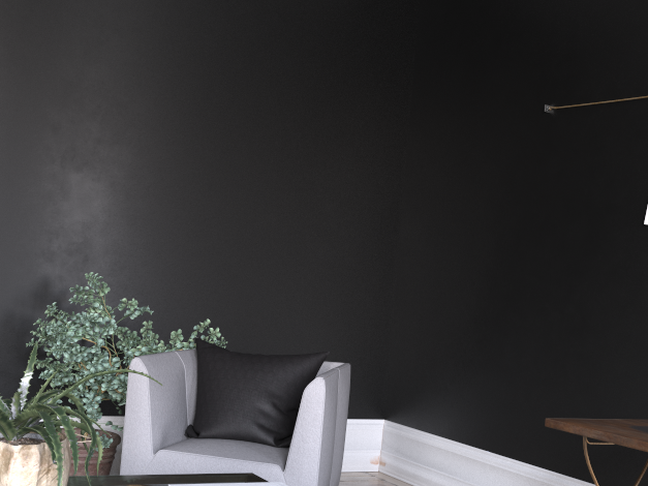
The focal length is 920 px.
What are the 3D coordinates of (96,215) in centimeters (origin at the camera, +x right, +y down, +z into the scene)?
(-125, -15, 499)

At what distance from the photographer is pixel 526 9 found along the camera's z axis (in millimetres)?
5059

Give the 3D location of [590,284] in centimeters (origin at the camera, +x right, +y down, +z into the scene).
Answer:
(128, 20, 443)

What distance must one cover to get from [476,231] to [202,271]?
159 cm

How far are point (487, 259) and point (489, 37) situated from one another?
128cm

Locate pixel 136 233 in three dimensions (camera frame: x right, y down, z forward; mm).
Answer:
(-1046, -54, 5101)

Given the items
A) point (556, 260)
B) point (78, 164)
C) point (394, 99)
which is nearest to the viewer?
point (556, 260)

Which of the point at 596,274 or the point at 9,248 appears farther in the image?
the point at 9,248

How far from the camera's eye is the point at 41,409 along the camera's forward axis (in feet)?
6.27

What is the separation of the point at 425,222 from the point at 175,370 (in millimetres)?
2370

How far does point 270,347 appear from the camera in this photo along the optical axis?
216 inches

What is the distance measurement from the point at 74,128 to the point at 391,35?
84.1 inches

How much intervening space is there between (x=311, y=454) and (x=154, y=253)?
6.92 feet

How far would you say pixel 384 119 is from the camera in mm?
5880

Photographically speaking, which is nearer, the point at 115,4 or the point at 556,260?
the point at 556,260

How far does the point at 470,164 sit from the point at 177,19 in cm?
187

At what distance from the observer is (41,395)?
1958 mm

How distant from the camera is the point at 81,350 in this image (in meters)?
4.05

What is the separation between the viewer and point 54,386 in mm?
4600

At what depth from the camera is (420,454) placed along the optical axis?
5.46 meters

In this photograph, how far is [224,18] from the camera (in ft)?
17.6

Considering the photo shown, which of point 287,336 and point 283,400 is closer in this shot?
point 283,400

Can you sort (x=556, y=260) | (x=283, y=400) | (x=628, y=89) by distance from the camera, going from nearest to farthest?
(x=283, y=400) → (x=628, y=89) → (x=556, y=260)
